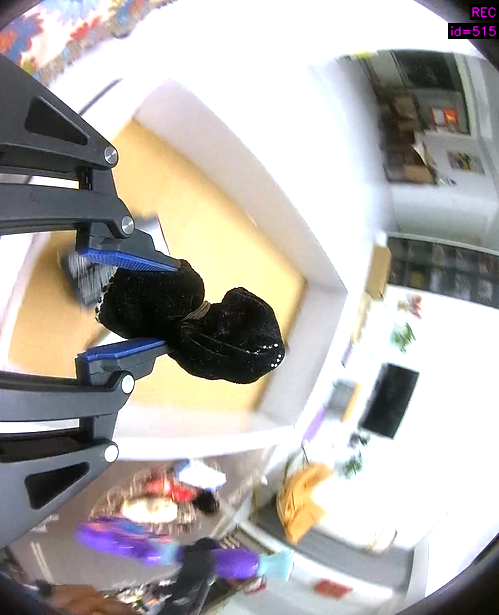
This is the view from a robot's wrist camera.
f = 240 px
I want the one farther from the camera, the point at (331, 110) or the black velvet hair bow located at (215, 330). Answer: The point at (331, 110).
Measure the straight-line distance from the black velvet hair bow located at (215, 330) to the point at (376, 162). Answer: Roughly 3800 mm.
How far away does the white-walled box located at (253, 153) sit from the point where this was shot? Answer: Roughly 218 mm.
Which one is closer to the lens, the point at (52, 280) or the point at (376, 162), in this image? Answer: The point at (52, 280).
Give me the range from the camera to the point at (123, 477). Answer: Roughly 274 mm.
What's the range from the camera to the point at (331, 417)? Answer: Roughly 2441 mm.
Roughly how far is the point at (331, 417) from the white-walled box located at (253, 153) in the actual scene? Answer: Roughly 2933 mm.
